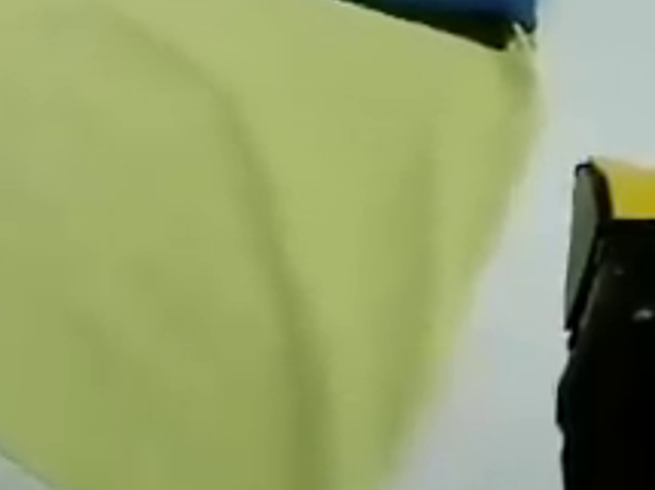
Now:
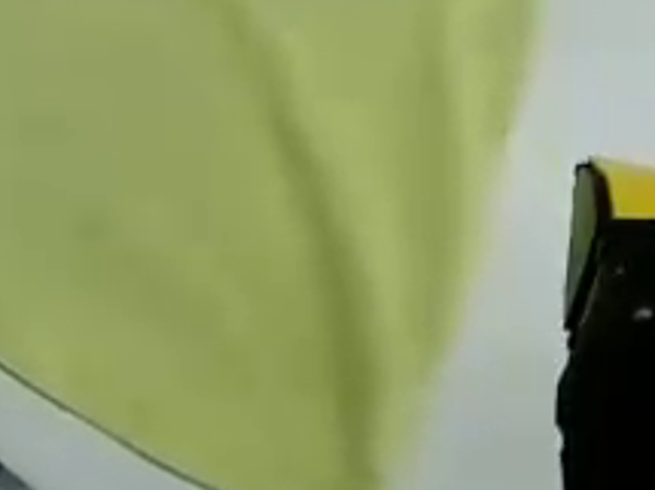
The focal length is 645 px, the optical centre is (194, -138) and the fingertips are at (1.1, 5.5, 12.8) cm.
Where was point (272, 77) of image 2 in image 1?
[256, 174]
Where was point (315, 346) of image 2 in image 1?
[274, 445]
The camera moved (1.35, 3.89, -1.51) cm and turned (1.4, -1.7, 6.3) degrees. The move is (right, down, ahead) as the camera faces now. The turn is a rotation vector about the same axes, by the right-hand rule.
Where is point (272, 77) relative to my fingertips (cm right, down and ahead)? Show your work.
Same point in image 1: (256, 174)
Lens distortion: too large to triangulate
Estimated depth ≈ 23.1 cm
Right of the camera ≈ 2.9 cm
Down from the camera ≈ 8.1 cm
From the fingertips = (right, down, depth) - fingertips = (2.9, 8.1, 23.1) - (1.1, 5.5, 12.8) = (1.8, 2.6, 10.3) cm
If I closed now, would that point be between the fingertips? no
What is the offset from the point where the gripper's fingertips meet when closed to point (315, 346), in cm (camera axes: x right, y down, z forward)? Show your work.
Same point in image 1: (274, 445)
Lens distortion: too large to triangulate
Estimated depth ≈ 14.8 cm
Right of the camera ≈ 3.6 cm
Down from the camera ≈ 14.2 cm
From the fingertips = (right, down, depth) - fingertips = (3.6, 14.2, 14.8) - (1.1, 5.5, 12.8) = (2.5, 8.7, 2.0) cm
If I closed now, would that point be between the fingertips? no
